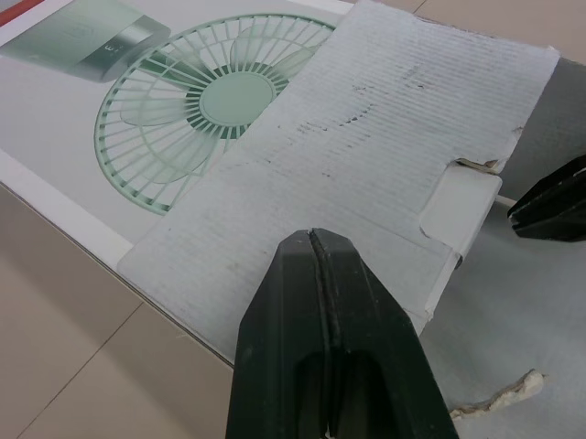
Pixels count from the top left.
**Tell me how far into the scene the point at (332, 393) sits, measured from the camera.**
0.07 m

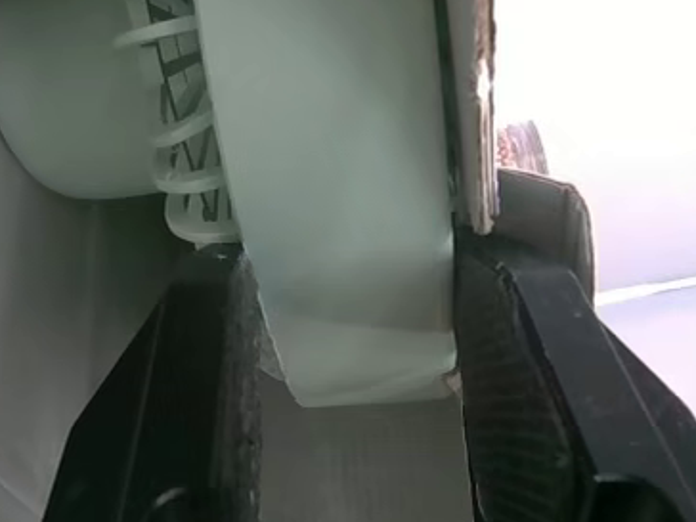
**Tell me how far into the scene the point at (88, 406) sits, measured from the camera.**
0.07 m

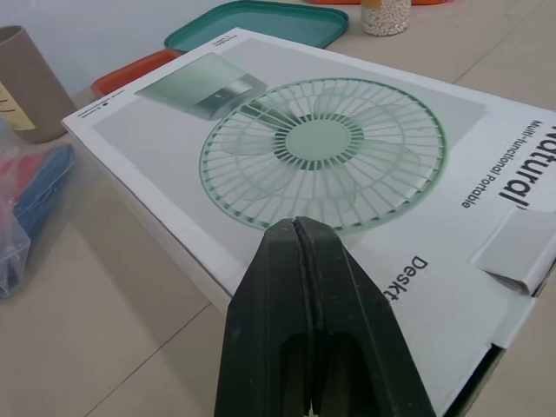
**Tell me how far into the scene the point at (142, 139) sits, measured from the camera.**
0.18 m

